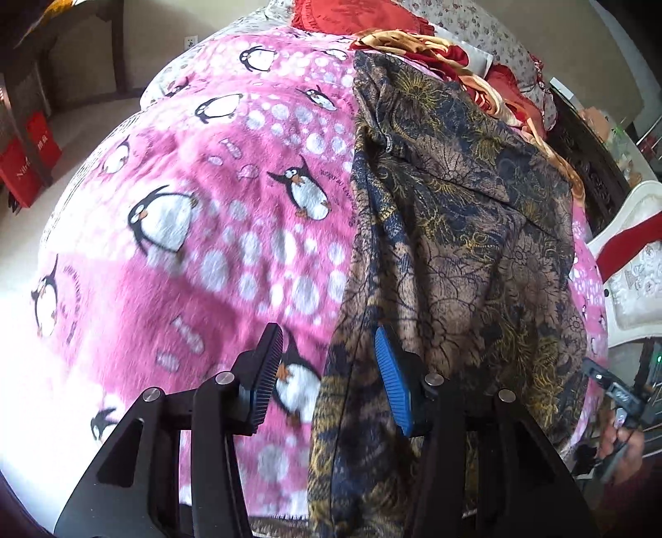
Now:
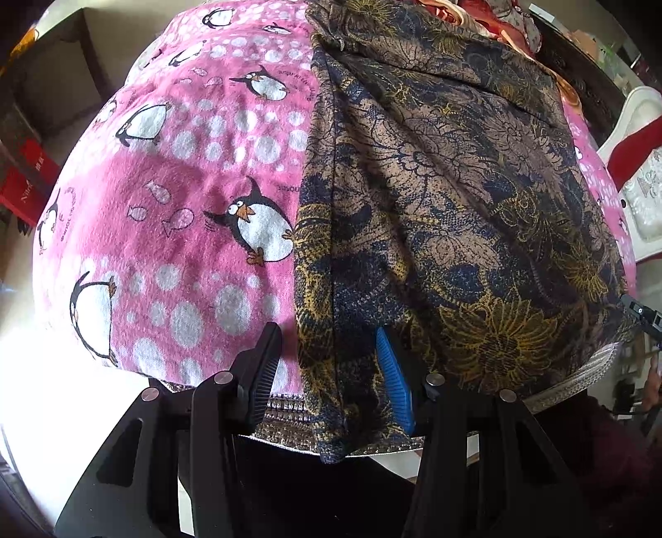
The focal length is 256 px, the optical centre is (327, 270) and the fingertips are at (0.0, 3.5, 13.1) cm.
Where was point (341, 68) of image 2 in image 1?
[382, 191]
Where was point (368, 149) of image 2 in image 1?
[392, 307]
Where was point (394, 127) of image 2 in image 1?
[419, 284]
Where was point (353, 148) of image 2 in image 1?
[381, 312]
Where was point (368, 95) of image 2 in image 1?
[404, 237]
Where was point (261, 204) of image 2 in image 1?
[299, 365]
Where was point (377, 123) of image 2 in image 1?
[406, 278]
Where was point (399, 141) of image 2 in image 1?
[420, 301]
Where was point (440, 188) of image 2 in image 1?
[443, 345]
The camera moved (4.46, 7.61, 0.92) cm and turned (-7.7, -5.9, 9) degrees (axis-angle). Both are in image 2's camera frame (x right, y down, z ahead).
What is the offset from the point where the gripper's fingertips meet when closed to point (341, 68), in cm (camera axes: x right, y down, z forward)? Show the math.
Match in image 1: (382, 191)
Lens distortion: too large to triangulate
Depth ≈ 16.5 cm
Right of the camera ≈ 1.2 cm
Down from the camera ≈ -17.0 cm
From the fingertips = (right, down, depth) − fingertips = (1.2, -17.0, 16.5) − (0.0, 3.5, 13.1) = (1.2, -20.5, 3.4) cm
Would closing now pinch that exact spot? no
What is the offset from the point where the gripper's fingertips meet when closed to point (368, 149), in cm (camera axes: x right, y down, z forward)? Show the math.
Match in image 1: (392, 307)
Lens distortion: too large to triangulate
Depth ≈ 15.4 cm
Right of the camera ≈ 2.7 cm
Down from the camera ≈ -8.0 cm
From the fingertips = (right, down, depth) − fingertips = (2.7, -8.0, 15.4) − (0.0, 3.5, 13.1) = (2.7, -11.5, 2.3) cm
Would closing now pinch that exact spot? no
